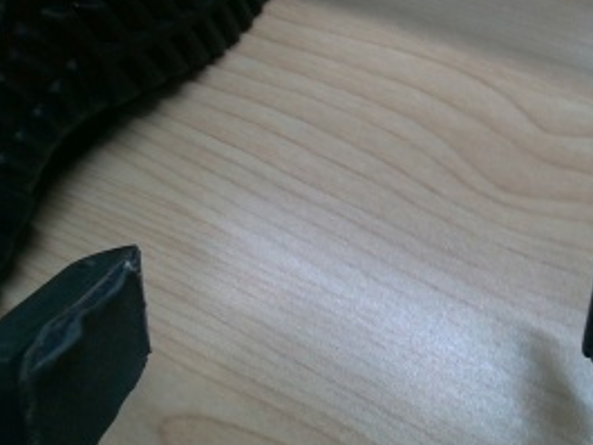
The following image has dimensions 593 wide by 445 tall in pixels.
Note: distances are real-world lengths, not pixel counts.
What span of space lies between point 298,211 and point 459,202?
44 millimetres

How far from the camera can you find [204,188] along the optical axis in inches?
5.67

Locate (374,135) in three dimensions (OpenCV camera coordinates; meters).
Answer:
(0.024, -0.026, 0.145)

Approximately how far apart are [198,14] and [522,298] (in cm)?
12.5

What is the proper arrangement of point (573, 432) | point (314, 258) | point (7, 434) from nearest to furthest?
point (7, 434) → point (573, 432) → point (314, 258)

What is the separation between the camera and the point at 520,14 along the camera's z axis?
0.535 feet

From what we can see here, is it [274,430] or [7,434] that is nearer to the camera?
[7,434]

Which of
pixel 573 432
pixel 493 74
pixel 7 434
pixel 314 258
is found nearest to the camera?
pixel 7 434

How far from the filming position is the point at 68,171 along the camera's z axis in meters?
0.155

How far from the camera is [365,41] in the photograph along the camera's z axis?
166mm

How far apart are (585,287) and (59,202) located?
14.7cm

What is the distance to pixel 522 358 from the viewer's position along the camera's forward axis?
10.7cm

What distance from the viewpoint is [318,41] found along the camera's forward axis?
17.0cm

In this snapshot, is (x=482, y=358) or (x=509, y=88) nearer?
(x=482, y=358)

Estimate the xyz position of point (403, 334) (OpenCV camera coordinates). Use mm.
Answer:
(26, 27, 114)

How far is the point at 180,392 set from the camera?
0.115 meters

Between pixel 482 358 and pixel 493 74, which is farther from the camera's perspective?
pixel 493 74

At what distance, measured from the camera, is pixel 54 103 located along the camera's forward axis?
13.0 cm

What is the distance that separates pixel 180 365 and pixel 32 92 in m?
0.077

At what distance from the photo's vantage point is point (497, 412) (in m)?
0.102

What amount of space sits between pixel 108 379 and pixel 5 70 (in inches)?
3.28

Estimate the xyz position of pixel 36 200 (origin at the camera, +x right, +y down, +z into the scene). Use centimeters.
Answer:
(-7.8, -0.7, 15.1)
